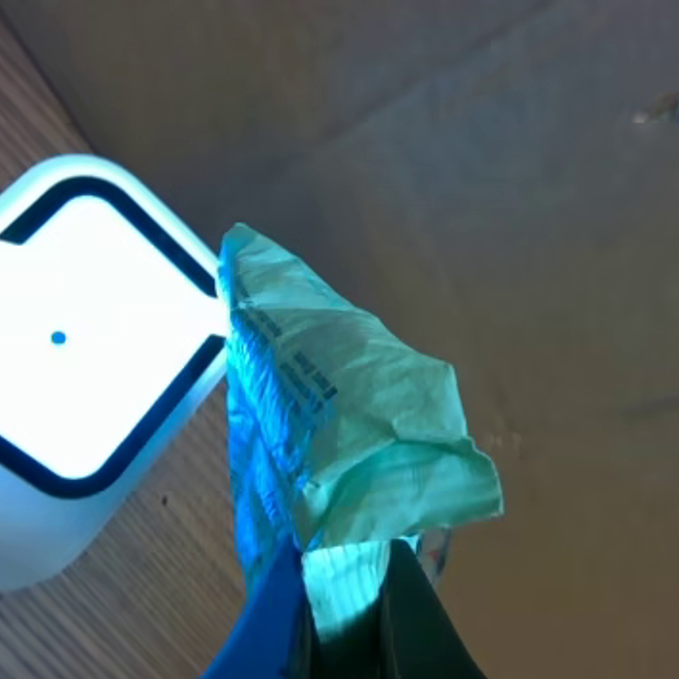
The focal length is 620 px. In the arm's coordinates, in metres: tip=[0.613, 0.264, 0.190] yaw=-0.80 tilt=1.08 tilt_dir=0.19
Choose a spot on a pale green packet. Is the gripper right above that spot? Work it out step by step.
Pale green packet: at (361, 468)
Going straight down, the gripper lands at: (32, 583)
Offset right in the image ≈ -0.016 m (measured parallel to the ground, though from here the point appears right of the landing spot)
Offset up in the image ≈ 0.011 m
Image right, in the arm's axes = (cos(yaw), sin(yaw)) = (cos(-0.80), sin(-0.80)) = (0.697, -0.717)
Image up, in the arm's axes = (-sin(yaw), cos(yaw)) = (0.717, 0.697)
Move = offset right × image right + offset up × image up = -0.016 × (0.697, -0.717) + 0.011 × (0.717, 0.697) = (-0.003, 0.019) m
New position = tip + move = (0.613, 0.264) + (-0.003, 0.019) = (0.610, 0.283) m
Length of the move = √((-0.003)² + 0.019²) = 0.019 m
Lined up (within 0.02 m)? 0.019 < 0.02, so yes
